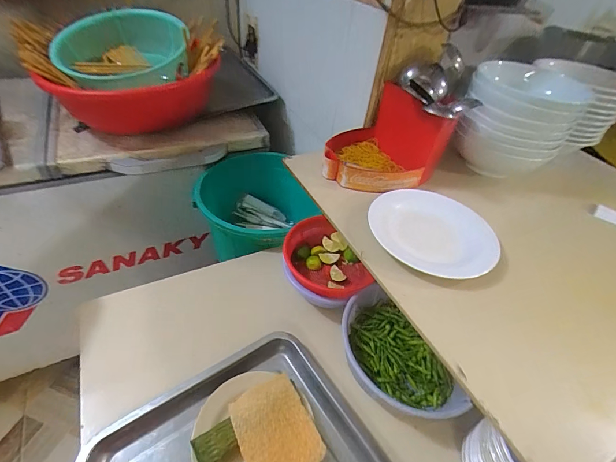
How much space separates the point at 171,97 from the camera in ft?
2.483

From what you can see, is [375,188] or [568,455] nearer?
[568,455]

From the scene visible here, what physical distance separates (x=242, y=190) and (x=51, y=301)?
66.1cm

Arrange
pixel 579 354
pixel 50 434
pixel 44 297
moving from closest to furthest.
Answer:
pixel 579 354
pixel 44 297
pixel 50 434

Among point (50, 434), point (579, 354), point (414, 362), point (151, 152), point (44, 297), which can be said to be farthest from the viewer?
point (50, 434)

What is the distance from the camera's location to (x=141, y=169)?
81.8 centimetres

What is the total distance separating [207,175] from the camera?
916 millimetres

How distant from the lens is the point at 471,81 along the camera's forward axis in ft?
1.976

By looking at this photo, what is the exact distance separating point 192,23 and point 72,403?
1.565m

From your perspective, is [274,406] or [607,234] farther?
[607,234]

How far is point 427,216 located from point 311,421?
0.364 metres

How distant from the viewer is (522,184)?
0.656 meters

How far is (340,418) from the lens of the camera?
502 millimetres

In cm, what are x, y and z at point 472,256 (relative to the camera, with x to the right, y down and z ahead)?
(23.8, 3.7, 46.6)

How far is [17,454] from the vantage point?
998 millimetres

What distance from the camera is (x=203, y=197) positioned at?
948mm

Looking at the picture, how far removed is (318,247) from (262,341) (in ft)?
0.726

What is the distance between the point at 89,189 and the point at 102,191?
29 millimetres

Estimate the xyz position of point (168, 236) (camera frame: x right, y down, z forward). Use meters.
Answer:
(-0.449, 0.018, 1.039)

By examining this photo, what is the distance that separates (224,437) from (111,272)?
77.5 centimetres

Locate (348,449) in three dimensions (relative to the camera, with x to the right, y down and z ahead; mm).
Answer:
(61, 324, 480)

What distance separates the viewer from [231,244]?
1104mm

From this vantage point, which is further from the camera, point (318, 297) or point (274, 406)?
point (318, 297)
